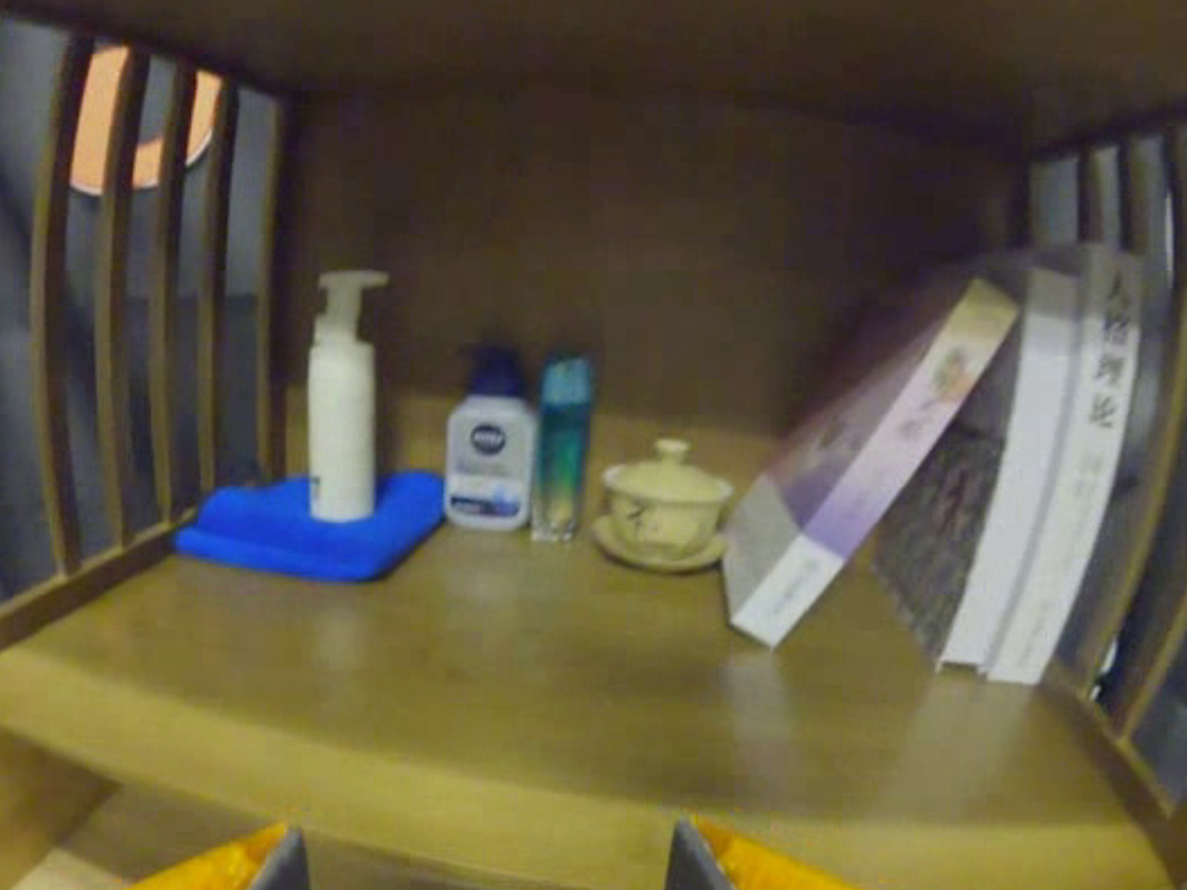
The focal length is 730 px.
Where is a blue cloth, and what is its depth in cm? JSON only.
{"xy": [257, 532], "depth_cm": 42.3}
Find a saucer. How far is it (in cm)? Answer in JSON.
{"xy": [697, 559], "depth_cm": 44.2}
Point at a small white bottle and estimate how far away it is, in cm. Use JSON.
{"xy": [487, 435], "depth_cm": 47.7}
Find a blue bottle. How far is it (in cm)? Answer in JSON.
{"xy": [566, 379], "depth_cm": 44.5}
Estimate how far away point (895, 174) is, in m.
0.370
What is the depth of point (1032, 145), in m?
0.297
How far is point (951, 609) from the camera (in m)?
0.327
